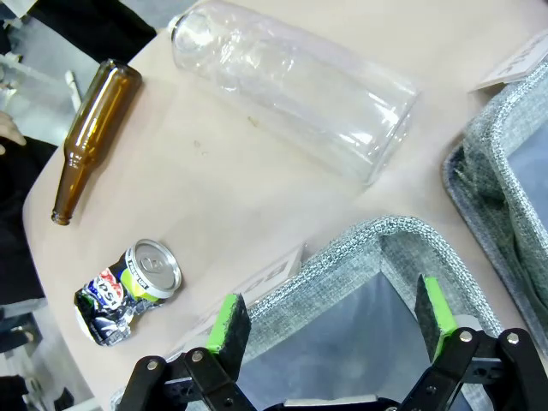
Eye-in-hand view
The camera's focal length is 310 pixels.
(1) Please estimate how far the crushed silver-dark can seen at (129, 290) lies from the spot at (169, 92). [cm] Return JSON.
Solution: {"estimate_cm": 20.8}
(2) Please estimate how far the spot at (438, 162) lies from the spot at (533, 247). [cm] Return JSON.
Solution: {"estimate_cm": 11.7}
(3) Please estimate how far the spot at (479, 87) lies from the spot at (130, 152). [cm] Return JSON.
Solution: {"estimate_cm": 35.2}
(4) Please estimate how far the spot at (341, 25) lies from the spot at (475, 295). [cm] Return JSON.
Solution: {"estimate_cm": 25.9}
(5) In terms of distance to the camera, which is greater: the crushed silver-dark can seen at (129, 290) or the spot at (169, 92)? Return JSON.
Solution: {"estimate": "spot at (169, 92)"}
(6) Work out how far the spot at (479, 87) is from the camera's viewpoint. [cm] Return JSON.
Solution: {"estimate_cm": 20.7}
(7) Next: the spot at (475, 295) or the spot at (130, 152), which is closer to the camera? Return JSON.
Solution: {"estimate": "spot at (475, 295)"}
